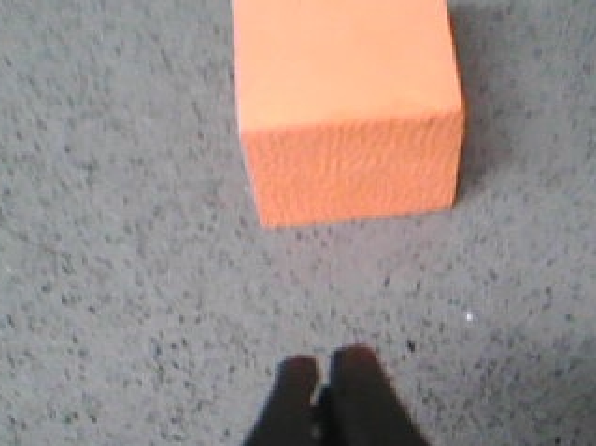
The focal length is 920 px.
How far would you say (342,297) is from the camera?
27.7cm

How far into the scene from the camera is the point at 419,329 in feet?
0.889

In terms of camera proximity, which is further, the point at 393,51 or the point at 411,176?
the point at 411,176

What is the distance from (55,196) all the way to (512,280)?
0.147 metres

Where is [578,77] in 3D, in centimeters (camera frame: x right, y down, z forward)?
(9.4, -4.9, 30.4)

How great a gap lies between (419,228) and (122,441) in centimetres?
10.7

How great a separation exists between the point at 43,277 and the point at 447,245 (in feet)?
0.408

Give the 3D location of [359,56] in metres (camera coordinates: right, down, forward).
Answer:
(0.016, -0.044, 0.242)

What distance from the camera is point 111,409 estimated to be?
0.268 m

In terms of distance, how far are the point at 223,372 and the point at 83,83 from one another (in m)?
0.116

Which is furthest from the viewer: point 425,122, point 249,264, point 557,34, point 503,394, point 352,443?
point 557,34

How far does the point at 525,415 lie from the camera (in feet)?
0.846

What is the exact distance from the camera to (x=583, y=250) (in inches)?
10.92

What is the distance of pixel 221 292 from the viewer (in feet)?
0.921

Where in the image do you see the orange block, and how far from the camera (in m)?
(344,77), 0.239 m

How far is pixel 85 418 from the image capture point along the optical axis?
267 mm

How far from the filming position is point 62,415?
0.268 m

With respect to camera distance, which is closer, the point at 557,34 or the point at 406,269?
the point at 406,269
